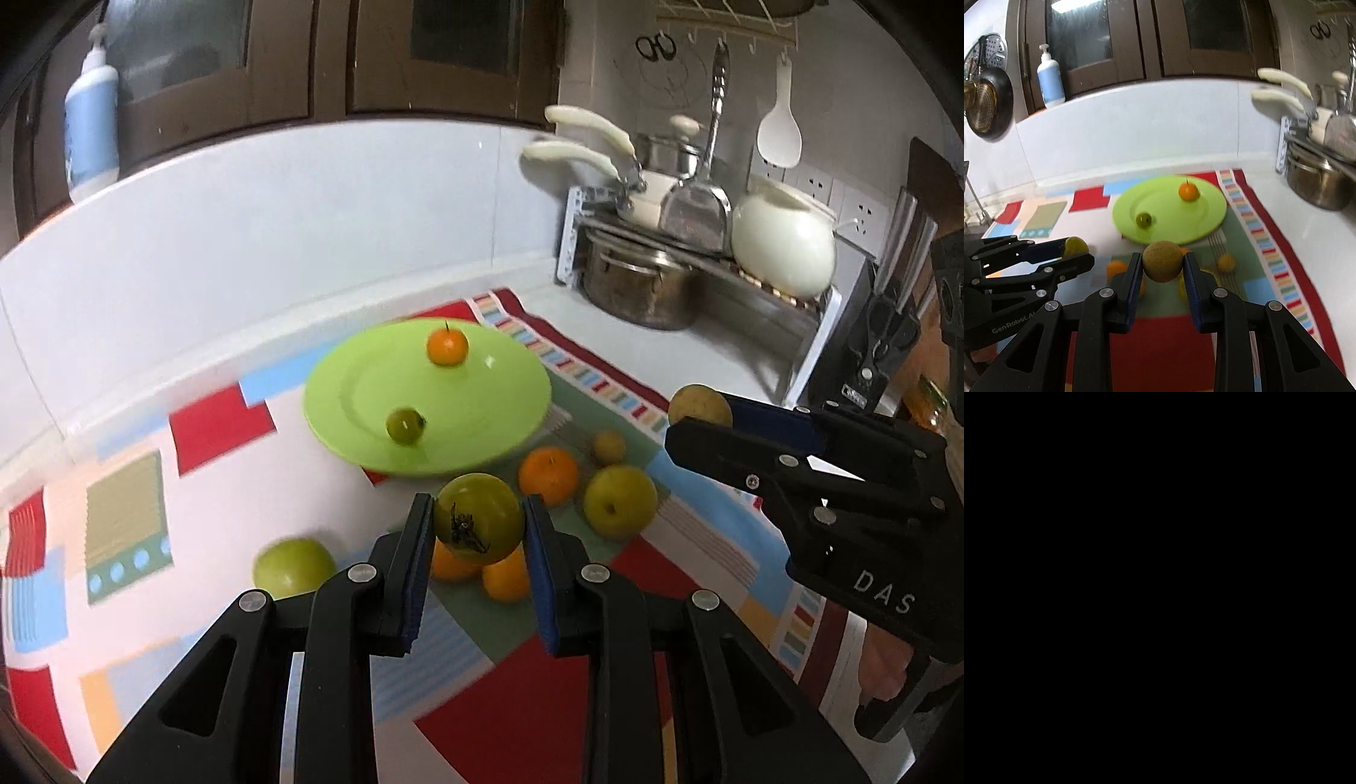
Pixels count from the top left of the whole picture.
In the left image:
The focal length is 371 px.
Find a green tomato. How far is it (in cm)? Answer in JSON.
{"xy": [479, 527], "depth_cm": 10.6}
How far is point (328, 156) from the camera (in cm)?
27.7
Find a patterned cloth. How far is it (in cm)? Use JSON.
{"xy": [211, 477], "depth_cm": 24.8}
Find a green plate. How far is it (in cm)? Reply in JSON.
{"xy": [483, 417], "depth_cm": 31.4}
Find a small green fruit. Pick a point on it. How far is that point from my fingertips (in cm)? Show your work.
Where the fingertips would meet: pixel (477, 505), depth ~ 13.1 cm
Small green fruit: pixel (406, 426), depth ~ 27.2 cm
Forward = object depth - fingertip depth = 27.2 - 13.1 = 14.1 cm
Right of the fingertips ~ -5.3 cm
Down from the fingertips ~ -2.2 cm
Total distance = sqrt(forward**2 + right**2 + down**2) = sqrt(14.1**2 + (-5.3)**2 + (-2.2)**2) = 15.2 cm
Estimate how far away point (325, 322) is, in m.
0.366
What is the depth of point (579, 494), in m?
0.261
